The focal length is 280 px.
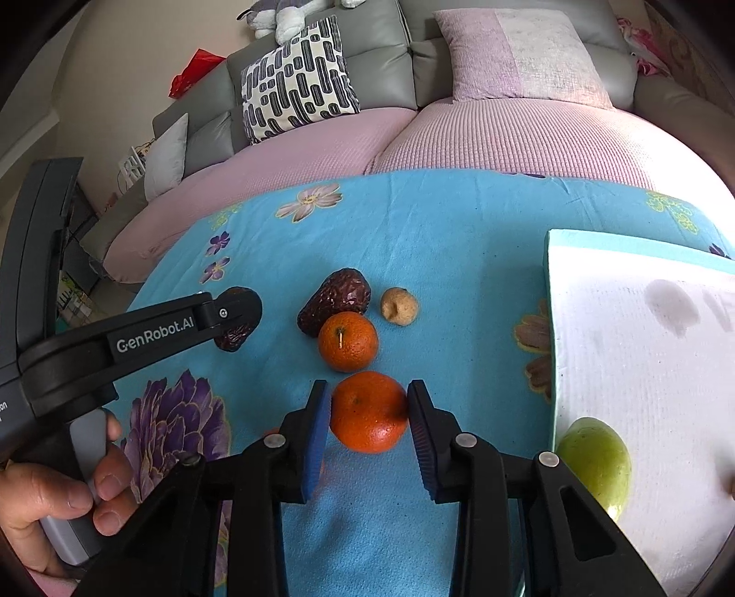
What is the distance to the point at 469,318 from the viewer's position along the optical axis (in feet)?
0.55

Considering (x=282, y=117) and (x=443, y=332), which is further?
(x=282, y=117)

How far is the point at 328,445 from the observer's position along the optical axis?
5.61 inches

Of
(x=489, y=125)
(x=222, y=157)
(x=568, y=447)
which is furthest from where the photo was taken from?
(x=222, y=157)

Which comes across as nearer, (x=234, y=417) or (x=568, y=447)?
(x=568, y=447)

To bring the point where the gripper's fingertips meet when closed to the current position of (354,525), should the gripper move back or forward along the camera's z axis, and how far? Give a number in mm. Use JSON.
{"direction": "back", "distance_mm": 18}

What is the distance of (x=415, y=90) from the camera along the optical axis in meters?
0.65

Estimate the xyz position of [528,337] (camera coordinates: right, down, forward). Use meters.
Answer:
(0.095, 0.012, 0.145)

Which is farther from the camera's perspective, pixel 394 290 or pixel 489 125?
pixel 489 125

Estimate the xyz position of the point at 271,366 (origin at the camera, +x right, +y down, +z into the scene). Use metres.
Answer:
(-0.067, 0.036, 0.190)

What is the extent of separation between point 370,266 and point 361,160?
1.075 ft

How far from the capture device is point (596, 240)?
5.31 inches

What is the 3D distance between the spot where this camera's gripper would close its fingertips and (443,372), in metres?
0.05

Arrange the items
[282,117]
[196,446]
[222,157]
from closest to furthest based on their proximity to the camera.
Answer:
[196,446] → [282,117] → [222,157]

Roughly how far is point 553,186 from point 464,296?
0.574 ft

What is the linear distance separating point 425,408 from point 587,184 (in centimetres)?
29.4

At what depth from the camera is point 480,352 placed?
150 mm

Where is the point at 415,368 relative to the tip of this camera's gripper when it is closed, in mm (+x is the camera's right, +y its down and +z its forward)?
(27, -6, 29)

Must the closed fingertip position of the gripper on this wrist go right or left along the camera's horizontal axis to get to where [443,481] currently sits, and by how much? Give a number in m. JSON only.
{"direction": "right", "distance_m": 0.020}

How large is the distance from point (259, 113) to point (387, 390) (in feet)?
2.96

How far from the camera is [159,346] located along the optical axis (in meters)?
0.07

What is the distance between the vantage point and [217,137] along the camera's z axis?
0.93m

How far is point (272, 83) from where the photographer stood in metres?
0.59

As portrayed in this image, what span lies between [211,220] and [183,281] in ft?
0.49

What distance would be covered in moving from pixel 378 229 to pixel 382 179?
0.10 m

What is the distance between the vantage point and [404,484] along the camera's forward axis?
4.68 inches

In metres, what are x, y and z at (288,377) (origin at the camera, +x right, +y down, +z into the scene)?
(-0.052, 0.041, 0.180)
